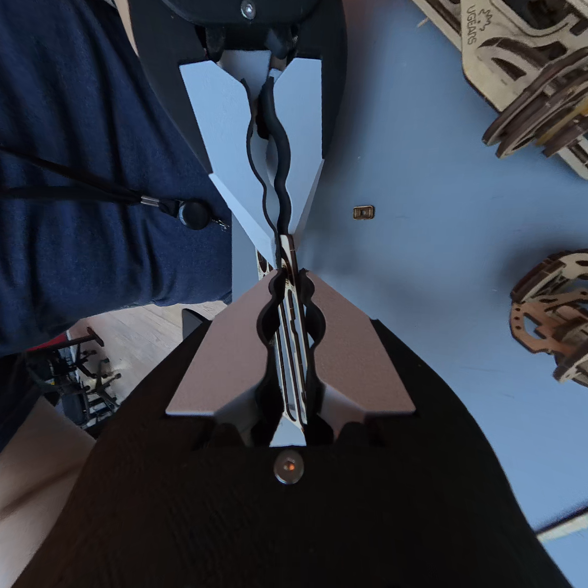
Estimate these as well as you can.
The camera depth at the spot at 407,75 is 0.129 meters.
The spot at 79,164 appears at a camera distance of 0.221 meters.
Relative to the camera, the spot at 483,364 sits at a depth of 0.134 meters.
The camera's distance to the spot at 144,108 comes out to 0.236 meters.
